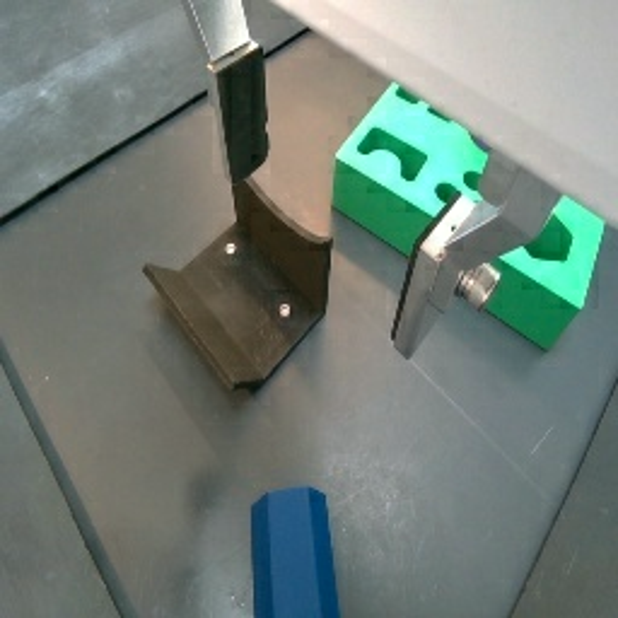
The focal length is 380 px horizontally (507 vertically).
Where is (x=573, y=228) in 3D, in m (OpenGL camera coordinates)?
(0.238, 0.053, -0.327)

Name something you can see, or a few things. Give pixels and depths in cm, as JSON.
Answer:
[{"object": "fixture", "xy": [242, 302], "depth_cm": 34.0}]

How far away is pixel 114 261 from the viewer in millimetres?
369

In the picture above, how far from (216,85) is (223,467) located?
211 mm

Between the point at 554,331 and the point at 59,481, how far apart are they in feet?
1.322

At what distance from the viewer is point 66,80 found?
0.410 m

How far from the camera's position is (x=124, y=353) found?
325 millimetres

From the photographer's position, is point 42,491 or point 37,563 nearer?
point 37,563

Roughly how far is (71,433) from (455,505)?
296mm

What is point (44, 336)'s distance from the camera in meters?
0.331

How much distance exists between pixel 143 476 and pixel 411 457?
203 mm

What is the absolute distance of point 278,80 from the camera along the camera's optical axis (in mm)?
507

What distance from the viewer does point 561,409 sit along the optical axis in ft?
1.005

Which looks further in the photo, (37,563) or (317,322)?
(317,322)

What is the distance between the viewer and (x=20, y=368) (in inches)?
12.49

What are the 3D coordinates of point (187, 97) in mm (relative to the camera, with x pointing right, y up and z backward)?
(-145, 200, -472)

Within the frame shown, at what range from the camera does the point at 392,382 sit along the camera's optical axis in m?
0.316

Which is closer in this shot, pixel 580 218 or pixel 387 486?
pixel 387 486
